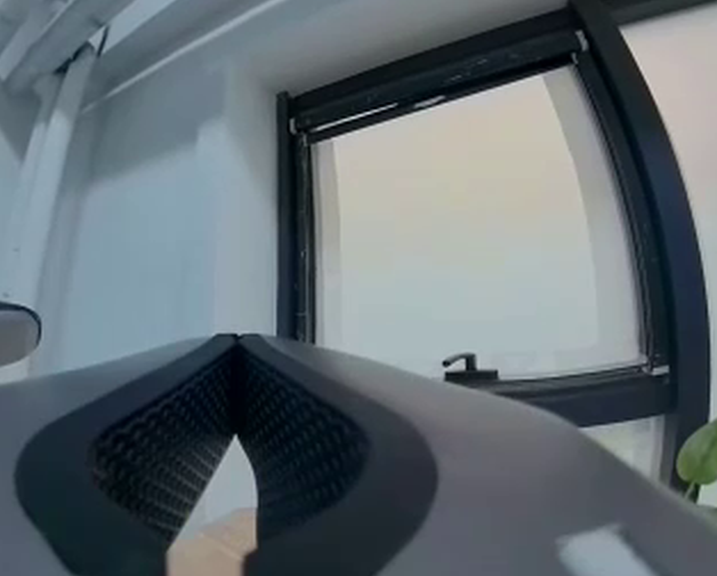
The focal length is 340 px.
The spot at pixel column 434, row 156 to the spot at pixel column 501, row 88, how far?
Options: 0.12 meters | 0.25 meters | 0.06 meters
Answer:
0.25 meters
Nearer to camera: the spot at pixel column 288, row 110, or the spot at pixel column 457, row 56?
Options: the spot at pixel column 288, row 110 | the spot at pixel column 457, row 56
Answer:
the spot at pixel column 457, row 56
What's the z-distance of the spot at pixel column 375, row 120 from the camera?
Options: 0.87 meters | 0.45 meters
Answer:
0.87 meters
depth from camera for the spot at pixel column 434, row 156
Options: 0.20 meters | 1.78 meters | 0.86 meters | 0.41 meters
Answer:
0.86 meters
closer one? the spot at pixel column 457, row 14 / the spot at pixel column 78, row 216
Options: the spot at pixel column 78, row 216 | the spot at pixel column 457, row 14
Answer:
the spot at pixel column 457, row 14
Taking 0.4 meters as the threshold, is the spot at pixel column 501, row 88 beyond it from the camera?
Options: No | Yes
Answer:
Yes
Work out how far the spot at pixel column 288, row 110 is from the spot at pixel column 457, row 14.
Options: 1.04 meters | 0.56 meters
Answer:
0.56 meters
